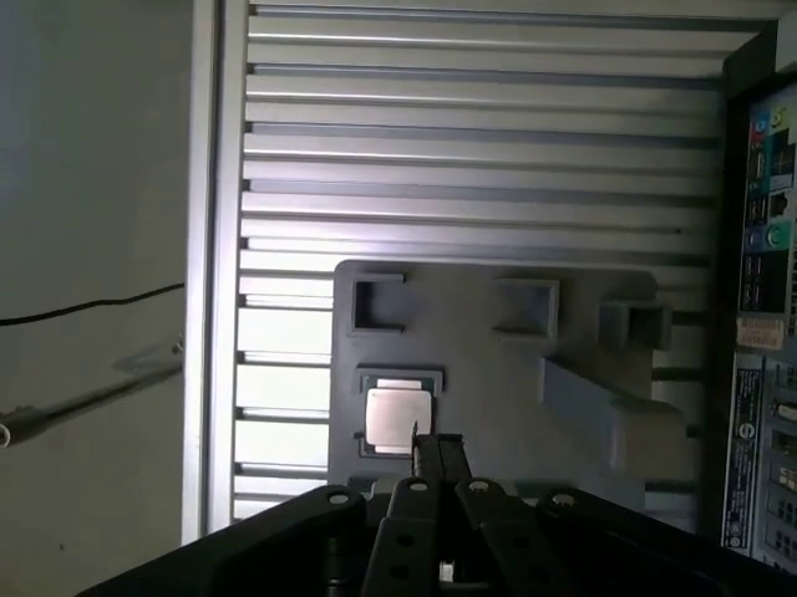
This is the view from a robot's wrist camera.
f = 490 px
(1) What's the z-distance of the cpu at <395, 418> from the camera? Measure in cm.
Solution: I'd say 32.0 centimeters.
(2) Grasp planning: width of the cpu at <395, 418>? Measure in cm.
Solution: Looks like 4.3 centimeters.
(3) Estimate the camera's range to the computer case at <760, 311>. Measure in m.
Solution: About 0.296 meters from the camera.
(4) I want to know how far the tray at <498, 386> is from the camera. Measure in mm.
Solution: 333 millimeters or so.
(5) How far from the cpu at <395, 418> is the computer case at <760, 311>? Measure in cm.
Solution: approx 23.4 centimeters
